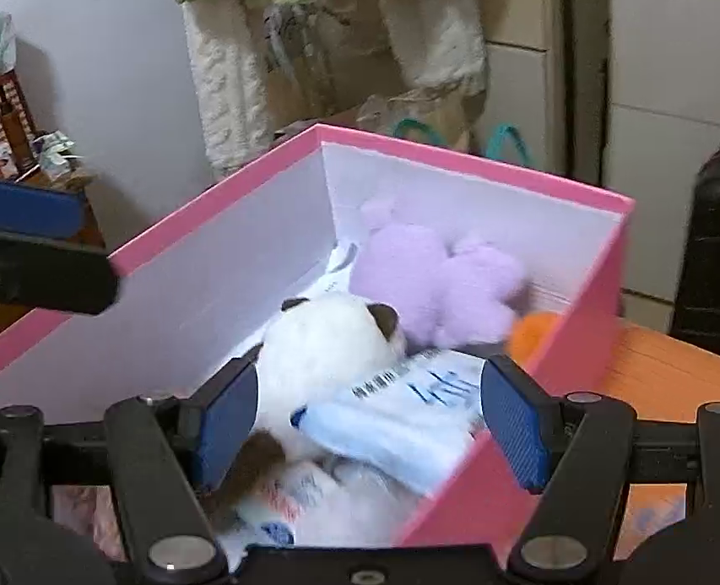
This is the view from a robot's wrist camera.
farther from viewpoint the spot at (654,55) vs the spot at (440,264) - the spot at (654,55)
the purple plush depth from viewpoint - 34.5 centimetres
distance from camera to the spot at (335,414) - 26.0 centimetres
